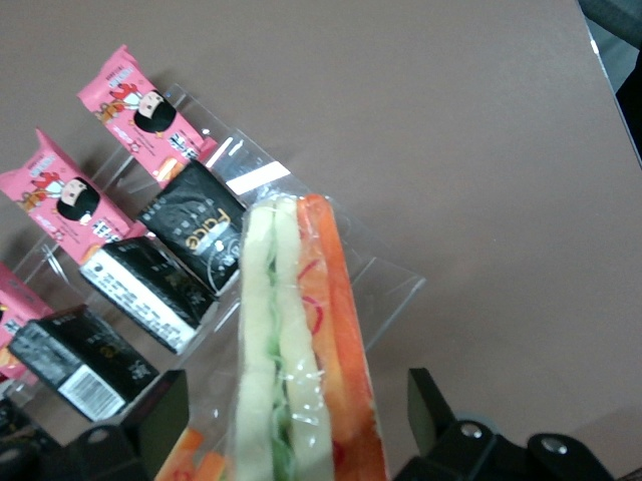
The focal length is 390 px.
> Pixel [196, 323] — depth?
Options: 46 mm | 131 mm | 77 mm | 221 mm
221 mm
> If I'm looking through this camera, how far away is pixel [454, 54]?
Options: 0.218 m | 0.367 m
0.367 m
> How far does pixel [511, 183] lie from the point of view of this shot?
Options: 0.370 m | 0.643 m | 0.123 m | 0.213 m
0.370 m
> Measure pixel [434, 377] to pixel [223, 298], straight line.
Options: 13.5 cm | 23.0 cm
23.0 cm
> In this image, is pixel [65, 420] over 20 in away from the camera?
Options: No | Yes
No
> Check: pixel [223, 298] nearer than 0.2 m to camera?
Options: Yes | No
No
